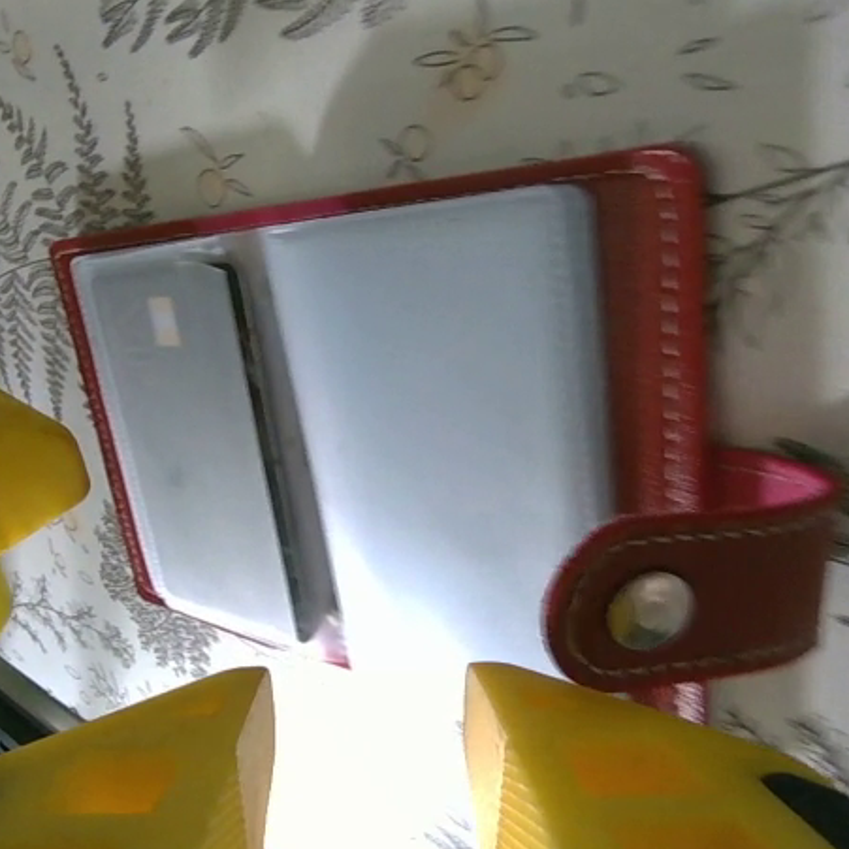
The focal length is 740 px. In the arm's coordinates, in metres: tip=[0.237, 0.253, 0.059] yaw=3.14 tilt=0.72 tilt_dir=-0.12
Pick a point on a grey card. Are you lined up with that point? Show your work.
Grey card: at (177, 441)
Spot straight below the gripper: (519, 574)
Offset right in the image ≈ -0.090 m
Offset up in the image ≈ 0.001 m
Image right, in the arm's axes = (cos(yaw), sin(yaw)) = (cos(3.14), sin(3.14)) = (-1.000, 0.002)
Image up, in the arm's axes = (-sin(yaw), cos(yaw)) = (-0.002, -1.000)
Move = offset right · image right + offset up · image up = -0.090 · (-1.000, 0.002) + 0.001 · (-0.002, -1.000) = (0.090, -0.001) m
New position = tip + move = (0.237, 0.253) + (0.090, -0.001) = (0.327, 0.252) m
Length of the move = √(0.090² + (-0.001)²) = 0.090 m
Lined up (within 0.02 m)? 0.090 ≥ 0.02, so no
